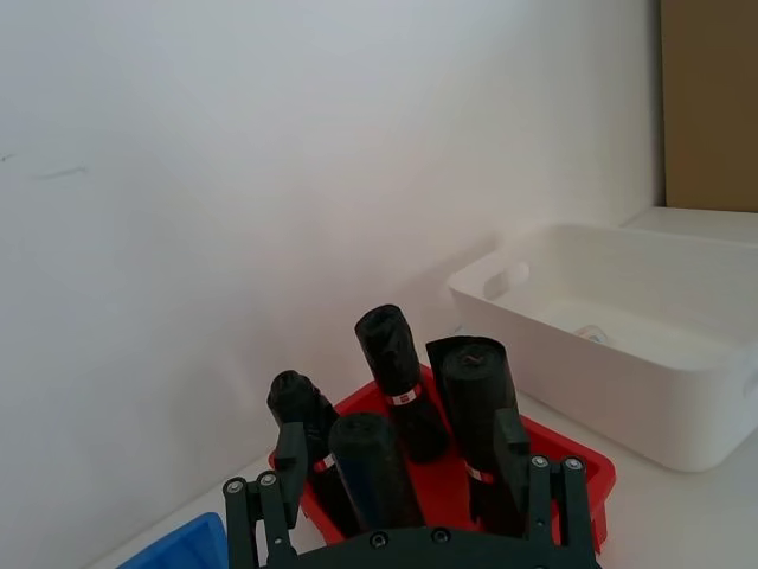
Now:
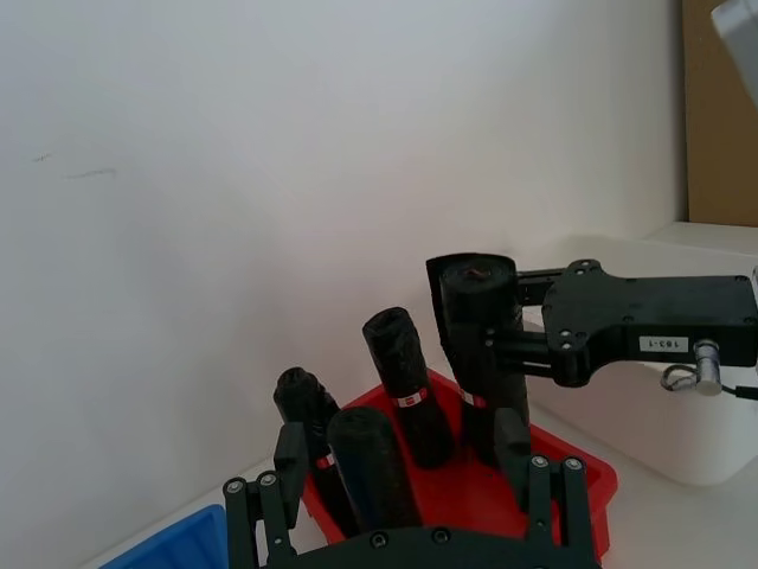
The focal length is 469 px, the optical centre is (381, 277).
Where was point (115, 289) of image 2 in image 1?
[94, 294]
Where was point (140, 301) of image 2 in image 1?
[121, 306]
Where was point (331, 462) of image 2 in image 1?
[328, 465]
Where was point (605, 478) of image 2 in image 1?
[604, 472]
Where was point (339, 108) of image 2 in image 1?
[322, 99]
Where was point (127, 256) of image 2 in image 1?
[105, 259]
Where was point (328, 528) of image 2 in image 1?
[326, 528]
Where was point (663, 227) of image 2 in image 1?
[643, 211]
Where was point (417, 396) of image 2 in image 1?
[411, 393]
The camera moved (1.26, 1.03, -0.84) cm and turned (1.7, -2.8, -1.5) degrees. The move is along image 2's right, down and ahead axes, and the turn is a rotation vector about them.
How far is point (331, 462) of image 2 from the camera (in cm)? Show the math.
Match in image 1: (328, 465)
Lens distortion: small
Corrected for the turn = (328, 465) rotated by (-1.7, 2.8, 1.5) degrees = (345, 479)
Shift in y = 479 − 462 = 17 px
Pixels from centre = 479 − 277 = 202 px
Depth = (focal length × move down − pixels from centre × move ahead) / shift = (469 × 1.03 − 202 × (-0.84)) / 17 = (483.07 − (-169.68)) / 17 = 652.75 / 17 = 38.4 cm
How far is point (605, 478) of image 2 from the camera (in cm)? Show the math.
Match in image 1: (604, 472)
Lens distortion: small
Corrected for the turn = (604, 472) rotated by (-1.7, 2.8, 1.5) degrees = (630, 500)
Shift in x = 630 − 605 = 25 px
Pixels from centre = 630 − 381 = 249 px
Depth = (focal length × move right − pixels from centre × move ahead) / shift = (469 × 1.26 − 249 × (-0.84)) / 25 = (590.94 − (-209.16)) / 25 = 800.1 / 25 = 32.0 cm
